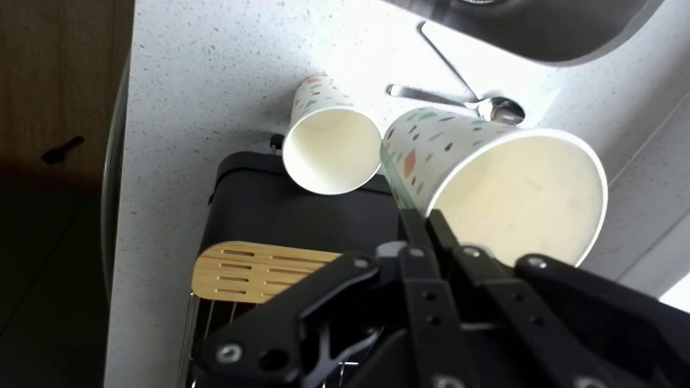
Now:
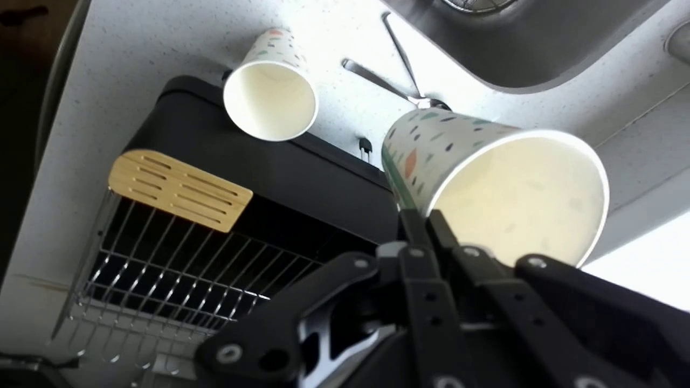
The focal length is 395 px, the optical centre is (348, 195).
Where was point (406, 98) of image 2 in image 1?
[463, 105]
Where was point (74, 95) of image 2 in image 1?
[130, 207]
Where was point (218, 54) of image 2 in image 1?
[259, 122]
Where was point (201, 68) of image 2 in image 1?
[246, 141]
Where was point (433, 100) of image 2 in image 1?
[495, 99]
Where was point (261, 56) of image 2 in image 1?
[311, 107]
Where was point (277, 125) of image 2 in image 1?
[344, 175]
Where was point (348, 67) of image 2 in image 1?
[394, 92]
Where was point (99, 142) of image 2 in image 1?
[163, 247]
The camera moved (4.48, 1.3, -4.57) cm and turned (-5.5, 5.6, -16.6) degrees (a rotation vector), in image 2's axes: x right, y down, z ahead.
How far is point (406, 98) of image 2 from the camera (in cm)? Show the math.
Match in image 1: (463, 105)
Lens distortion: small
Corrected for the turn = (463, 105) rotated by (5.5, -5.6, 16.6) degrees = (451, 99)
Parallax in x = 451 - 406 = 45 px
Pixels from centre = 451 - 348 = 103 px
Depth = (focal length * move right - pixels from centre * move ahead) / parallax = (395 * 4.48 - 103 * (-4.57)) / 45 = (1769.6 - (-470.71)) / 45 = 2240.31 / 45 = 49.8 cm
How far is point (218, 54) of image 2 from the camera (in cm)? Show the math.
Match in image 1: (259, 122)
Lens distortion: small
Corrected for the turn = (259, 122) rotated by (5.5, -5.6, 16.6) degrees = (247, 51)
Parallax in x = 247 - 218 = 29 px
Pixels from centre = 247 - 348 = -101 px
Depth = (focal length * move right - pixels from centre * move ahead) / parallax = (395 * 4.48 - (-101) * (-4.57)) / 29 = (1769.6 - 461.57) / 29 = 1308.03 / 29 = 45.1 cm
